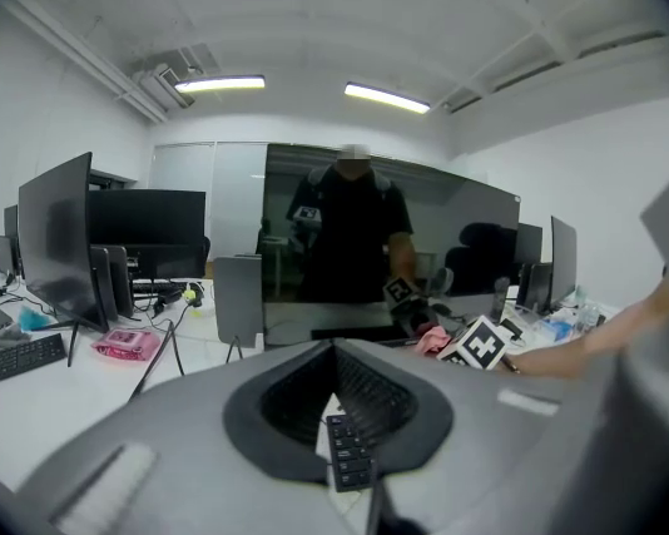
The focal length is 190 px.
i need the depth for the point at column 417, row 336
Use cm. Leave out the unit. 37.8
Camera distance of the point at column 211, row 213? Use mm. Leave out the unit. 2336
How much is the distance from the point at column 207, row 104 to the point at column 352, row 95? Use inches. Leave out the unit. 91.5
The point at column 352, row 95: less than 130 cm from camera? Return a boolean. False
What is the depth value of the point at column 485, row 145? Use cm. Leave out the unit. 211.5
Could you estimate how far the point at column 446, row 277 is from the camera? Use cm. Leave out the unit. 35.5
